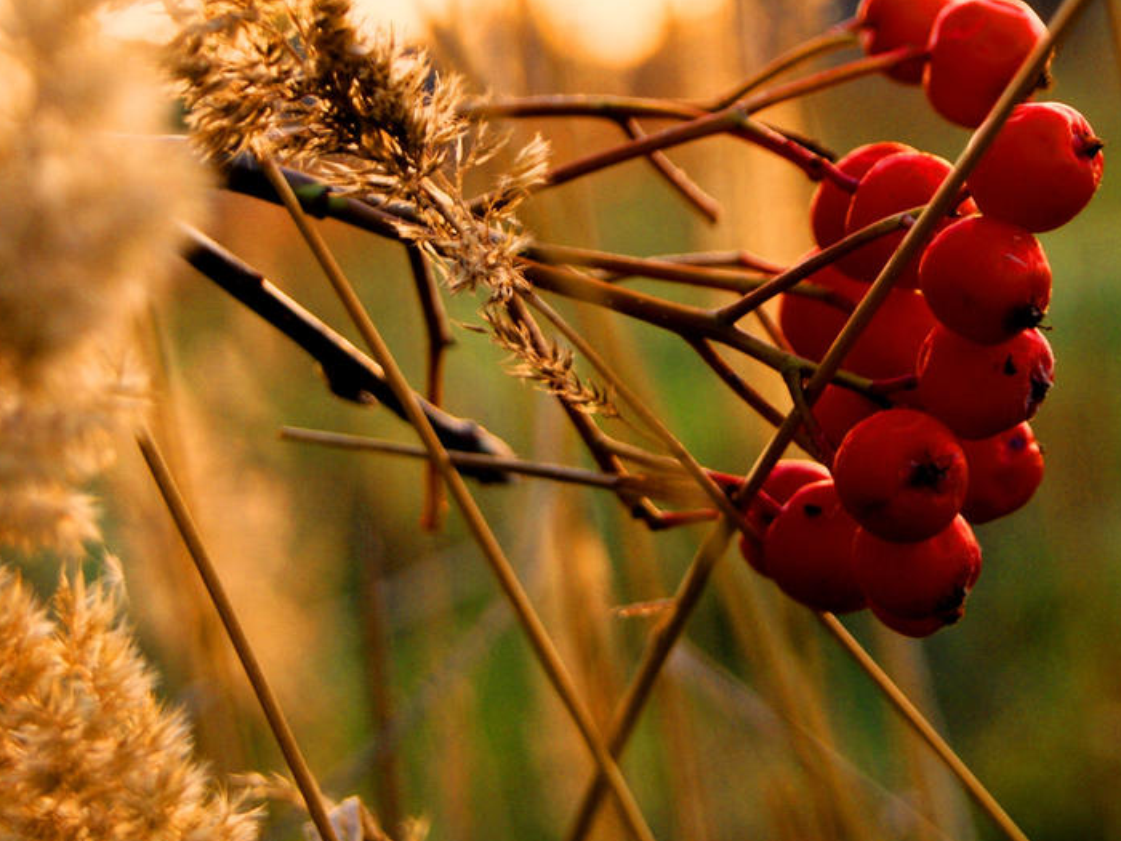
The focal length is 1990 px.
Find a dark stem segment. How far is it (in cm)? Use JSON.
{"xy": [329, 346], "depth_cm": 14.7}
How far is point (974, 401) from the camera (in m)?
0.136
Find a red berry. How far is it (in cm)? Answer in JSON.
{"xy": [875, 338], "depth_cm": 14.9}
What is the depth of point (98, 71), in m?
0.094
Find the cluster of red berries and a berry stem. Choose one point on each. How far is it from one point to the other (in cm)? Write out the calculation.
Cluster of red berries: at (926, 329), depth ≈ 15.0 cm
Berry stem: at (695, 122), depth ≈ 14.9 cm
Offset across the image ≈ 2.3 cm
Depth offset = 15.0 - 14.9 = 0.1 cm
Straight-line distance = √(offset across the image² + depth offset²) = √(2.3² + 0.1²) = 2.3 cm
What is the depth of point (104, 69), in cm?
9.4
